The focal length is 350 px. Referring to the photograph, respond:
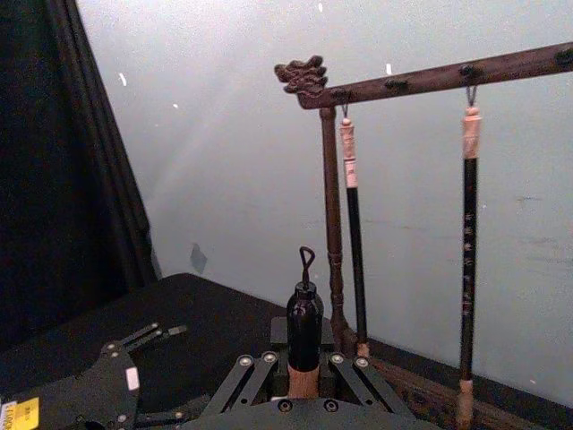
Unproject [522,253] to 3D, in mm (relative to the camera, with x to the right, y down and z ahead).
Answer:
(239, 38, 351)

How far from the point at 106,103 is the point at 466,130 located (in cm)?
84.2

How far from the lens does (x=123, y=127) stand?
829 mm

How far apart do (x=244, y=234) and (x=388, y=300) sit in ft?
0.93

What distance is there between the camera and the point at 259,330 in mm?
571

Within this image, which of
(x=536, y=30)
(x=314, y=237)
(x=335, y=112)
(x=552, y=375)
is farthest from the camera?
(x=314, y=237)

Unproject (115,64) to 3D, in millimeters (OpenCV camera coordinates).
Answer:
(-369, -329, 761)

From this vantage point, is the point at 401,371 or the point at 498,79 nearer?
the point at 498,79

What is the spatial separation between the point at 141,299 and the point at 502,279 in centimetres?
65.9

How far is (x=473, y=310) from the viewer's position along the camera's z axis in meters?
0.23

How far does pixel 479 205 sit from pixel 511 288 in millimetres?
94

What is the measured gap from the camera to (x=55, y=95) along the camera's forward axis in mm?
803

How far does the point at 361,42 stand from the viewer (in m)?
0.39

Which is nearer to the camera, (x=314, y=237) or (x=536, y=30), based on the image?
(x=536, y=30)

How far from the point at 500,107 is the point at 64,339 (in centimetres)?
76.5

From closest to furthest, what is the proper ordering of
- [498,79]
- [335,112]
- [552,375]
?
[498,79] → [335,112] → [552,375]

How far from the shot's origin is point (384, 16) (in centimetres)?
37.0

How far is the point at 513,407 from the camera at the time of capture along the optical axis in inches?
14.68

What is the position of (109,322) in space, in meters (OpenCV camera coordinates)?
(-0.339, 0.207, 0.678)

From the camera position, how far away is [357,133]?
0.43 m

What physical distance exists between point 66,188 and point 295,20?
68.9 cm

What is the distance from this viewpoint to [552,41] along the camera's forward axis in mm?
289

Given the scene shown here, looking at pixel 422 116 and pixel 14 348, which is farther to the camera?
pixel 14 348
